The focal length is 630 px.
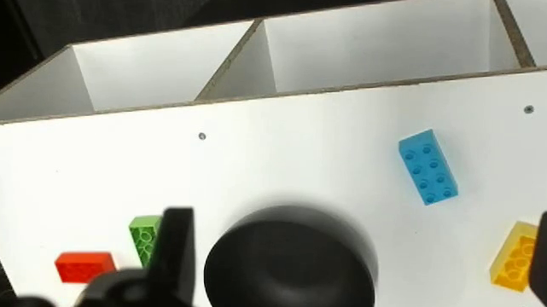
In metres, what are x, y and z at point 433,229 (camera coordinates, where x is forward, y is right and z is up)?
(0.623, 0.158, -0.076)

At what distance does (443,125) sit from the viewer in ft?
1.864

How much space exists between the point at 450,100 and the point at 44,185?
0.445 metres

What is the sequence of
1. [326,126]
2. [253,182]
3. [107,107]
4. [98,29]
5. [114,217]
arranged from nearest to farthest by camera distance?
[326,126], [253,182], [114,217], [107,107], [98,29]

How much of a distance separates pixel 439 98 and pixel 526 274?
0.638 feet

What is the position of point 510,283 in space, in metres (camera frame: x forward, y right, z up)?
(0.605, 0.228, -0.126)

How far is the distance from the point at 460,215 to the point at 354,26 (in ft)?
1.019

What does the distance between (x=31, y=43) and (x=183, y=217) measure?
148.8cm

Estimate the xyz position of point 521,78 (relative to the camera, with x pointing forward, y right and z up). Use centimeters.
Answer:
(53.3, 20.5, 6.1)

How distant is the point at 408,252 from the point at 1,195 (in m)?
0.466

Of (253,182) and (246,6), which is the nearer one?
(253,182)

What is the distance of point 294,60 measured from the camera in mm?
851

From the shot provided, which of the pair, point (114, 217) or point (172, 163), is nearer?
point (172, 163)

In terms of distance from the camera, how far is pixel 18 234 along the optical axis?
29.23 inches

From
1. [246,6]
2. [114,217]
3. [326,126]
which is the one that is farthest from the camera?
[246,6]

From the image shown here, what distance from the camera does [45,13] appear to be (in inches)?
58.22

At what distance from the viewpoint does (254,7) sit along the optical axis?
1205mm

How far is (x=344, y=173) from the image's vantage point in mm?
613

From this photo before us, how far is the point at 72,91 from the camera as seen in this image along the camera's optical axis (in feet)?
2.955

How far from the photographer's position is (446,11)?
78.3 cm

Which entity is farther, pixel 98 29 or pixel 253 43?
pixel 98 29

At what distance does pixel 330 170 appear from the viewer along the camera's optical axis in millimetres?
614

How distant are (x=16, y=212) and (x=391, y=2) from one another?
0.521m
